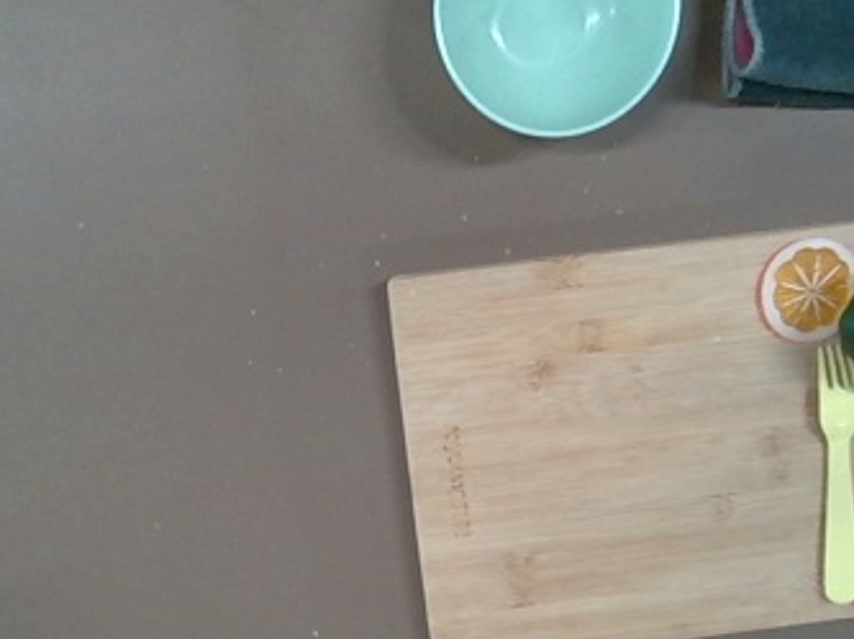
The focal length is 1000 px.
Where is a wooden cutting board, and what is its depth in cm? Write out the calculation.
Pixel: (616, 447)
Edges: (680, 244), (724, 632)
Span in pixels = √((724 - 680)² + (632 - 244)²) = 390 px
True span ≈ 23.8 cm
Distance = focal length · true span / span in pixels = 1000 · 23.8 / 390 = 61.0 cm
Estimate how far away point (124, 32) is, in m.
0.535
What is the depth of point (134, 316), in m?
0.571
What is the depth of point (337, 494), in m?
0.596
